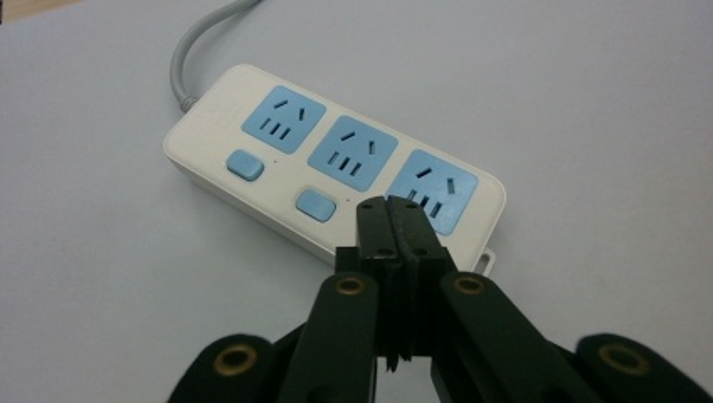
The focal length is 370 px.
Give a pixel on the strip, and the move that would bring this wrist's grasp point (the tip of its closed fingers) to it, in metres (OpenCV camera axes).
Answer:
(337, 158), offset (-0.019, -0.028, 0.064)

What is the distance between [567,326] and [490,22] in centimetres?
20.3

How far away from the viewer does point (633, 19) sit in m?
0.249

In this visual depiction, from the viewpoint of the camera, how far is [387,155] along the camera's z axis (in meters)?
0.176

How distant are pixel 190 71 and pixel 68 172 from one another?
0.323 feet

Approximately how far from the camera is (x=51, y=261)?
0.639 ft

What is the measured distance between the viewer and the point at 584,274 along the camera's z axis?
0.179m

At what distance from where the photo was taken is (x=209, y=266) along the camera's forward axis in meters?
0.189

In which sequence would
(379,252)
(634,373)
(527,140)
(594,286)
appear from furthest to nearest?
(527,140) > (594,286) > (379,252) > (634,373)

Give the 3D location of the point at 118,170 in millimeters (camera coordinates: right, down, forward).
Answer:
(-142, -19, 217)

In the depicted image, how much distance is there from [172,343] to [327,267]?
0.269ft

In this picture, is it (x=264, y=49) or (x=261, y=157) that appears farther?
(x=264, y=49)

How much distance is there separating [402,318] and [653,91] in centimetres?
24.2

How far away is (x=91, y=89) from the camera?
246 millimetres

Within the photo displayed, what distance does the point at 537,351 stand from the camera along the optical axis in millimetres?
55

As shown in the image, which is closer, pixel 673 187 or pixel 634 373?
pixel 634 373

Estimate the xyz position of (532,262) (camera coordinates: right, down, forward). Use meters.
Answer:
(0.088, 0.031, 0.183)

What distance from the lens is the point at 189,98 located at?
0.211 meters
